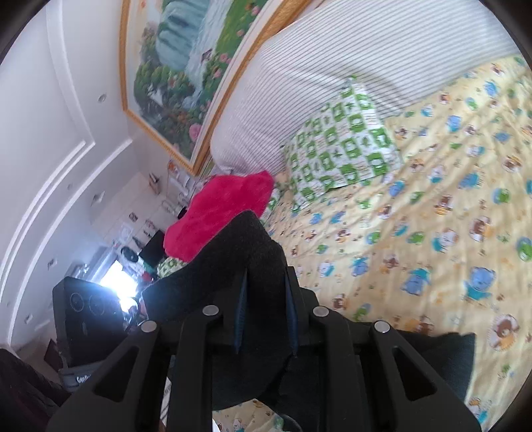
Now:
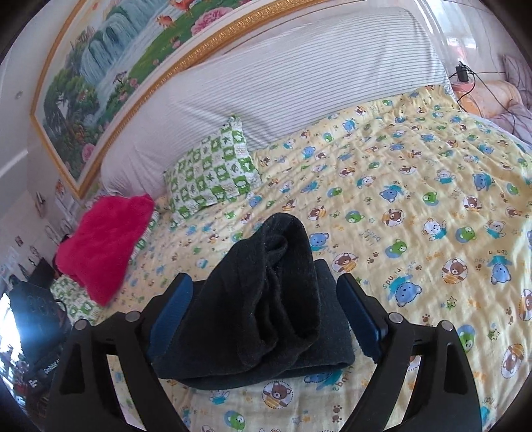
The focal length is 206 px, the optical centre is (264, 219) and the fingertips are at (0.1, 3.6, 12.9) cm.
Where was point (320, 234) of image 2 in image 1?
[485, 270]
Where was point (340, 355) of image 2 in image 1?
out of view
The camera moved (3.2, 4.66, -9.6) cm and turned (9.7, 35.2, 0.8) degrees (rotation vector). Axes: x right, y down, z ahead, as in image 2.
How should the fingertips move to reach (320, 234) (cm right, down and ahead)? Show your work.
Same point in image 1: (485, 270)
Lens distortion: too large to triangulate
Estimated depth ≈ 27.5 cm
Right of the camera ≈ 7.8 cm
Down from the camera ≈ 2.1 cm
From the fingertips = (right, down, depth) - fingertips = (7.8, 2.1, 27.5) - (0.1, 3.6, 12.9) = (7.7, -1.5, 14.6) cm
Between the fingers? no
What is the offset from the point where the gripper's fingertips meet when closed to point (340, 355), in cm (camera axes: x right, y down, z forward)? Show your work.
Same point in image 1: out of view, so can't triangulate
Estimated depth ≈ 11.9 cm
Right of the camera ≈ 5.6 cm
Down from the camera ≈ 10.0 cm
From the fingertips = (right, down, depth) - fingertips = (5.6, 10.0, 11.9) - (0.1, 3.6, 12.9) = (5.5, 6.4, -1.0) cm
Between the fingers? no
